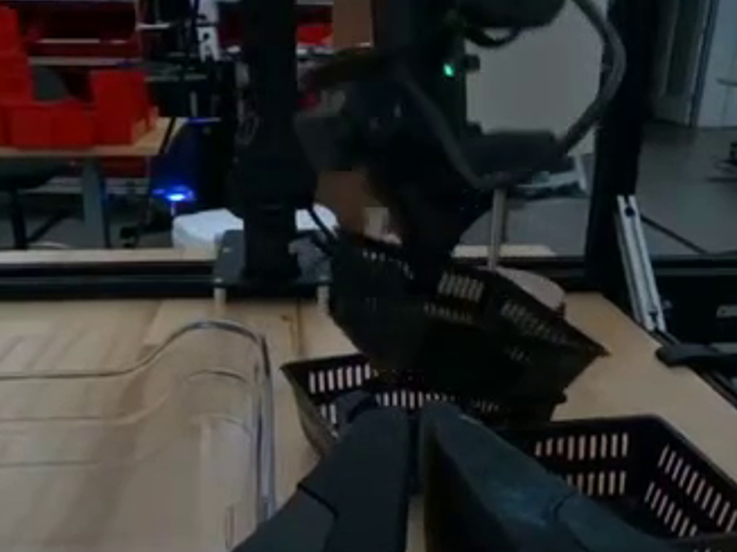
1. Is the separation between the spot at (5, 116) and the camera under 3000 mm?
Yes.
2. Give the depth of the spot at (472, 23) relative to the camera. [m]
It's about 0.385 m away.
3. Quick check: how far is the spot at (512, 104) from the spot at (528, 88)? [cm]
The distance is about 1.8 cm.
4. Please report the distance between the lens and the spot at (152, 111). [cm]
About 225.8 cm from the camera.
